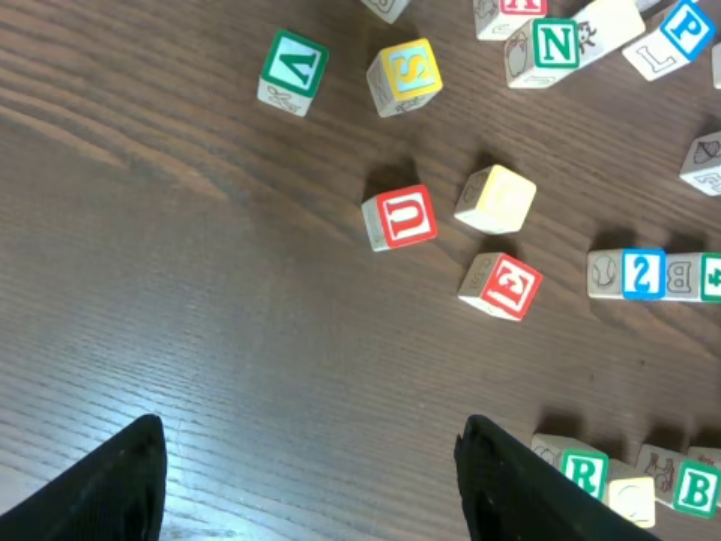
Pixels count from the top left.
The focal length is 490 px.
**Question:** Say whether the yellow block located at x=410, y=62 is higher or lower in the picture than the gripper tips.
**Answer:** higher

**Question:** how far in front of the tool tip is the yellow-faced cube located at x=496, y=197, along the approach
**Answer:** 19.5 cm

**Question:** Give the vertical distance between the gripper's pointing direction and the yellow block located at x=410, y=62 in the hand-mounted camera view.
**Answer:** up by 5.8 cm

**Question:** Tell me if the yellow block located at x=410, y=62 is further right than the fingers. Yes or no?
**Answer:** yes

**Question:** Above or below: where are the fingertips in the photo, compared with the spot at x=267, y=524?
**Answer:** above

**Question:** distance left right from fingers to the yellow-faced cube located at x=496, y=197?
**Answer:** right by 10.6 cm

